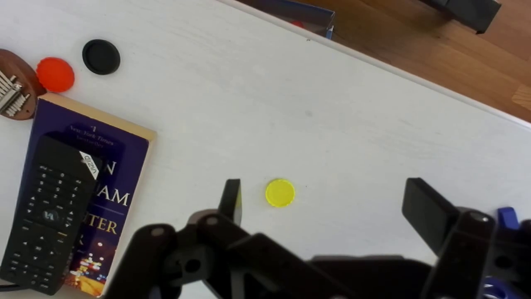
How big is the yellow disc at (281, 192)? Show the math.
True size ~ 3.1 cm
Opposite edges: (265, 192), (295, 192)
Size in pixels = 295 - 265 = 30 px
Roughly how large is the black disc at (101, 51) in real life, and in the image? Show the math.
True size ~ 3.1 cm
Opposite edges: (101, 40), (101, 74)
Size in pixels = 74 - 40 = 34 px
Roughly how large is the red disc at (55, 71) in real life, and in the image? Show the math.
True size ~ 3.2 cm
Opposite edges: (55, 57), (55, 92)
Size in pixels = 92 - 57 = 35 px
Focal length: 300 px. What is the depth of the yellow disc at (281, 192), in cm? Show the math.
Distance from the camera = focal length * true size / size in pixels = 300 * 3.1 / 30 = 31.0 cm
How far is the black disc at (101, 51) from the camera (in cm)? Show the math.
Distance from the camera = focal length * true size / size in pixels = 300 * 3.1 / 34 = 27.4 cm
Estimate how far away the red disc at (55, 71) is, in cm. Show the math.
Distance from the camera = focal length * true size / size in pixels = 300 * 3.2 / 35 = 27.4 cm
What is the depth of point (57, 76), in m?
0.285
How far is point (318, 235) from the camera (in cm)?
34.4
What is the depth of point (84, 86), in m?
0.292
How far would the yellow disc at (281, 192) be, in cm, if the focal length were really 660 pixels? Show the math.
Distance from the camera = focal length * true size / size in pixels = 660 * 3.1 / 30 = 68.2 cm
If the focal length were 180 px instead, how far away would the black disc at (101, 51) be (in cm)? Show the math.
Distance from the camera = focal length * true size / size in pixels = 180 * 3.1 / 34 = 16.4 cm
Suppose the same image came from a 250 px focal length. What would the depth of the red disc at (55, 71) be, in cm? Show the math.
Distance from the camera = focal length * true size / size in pixels = 250 * 3.2 / 35 = 22.9 cm
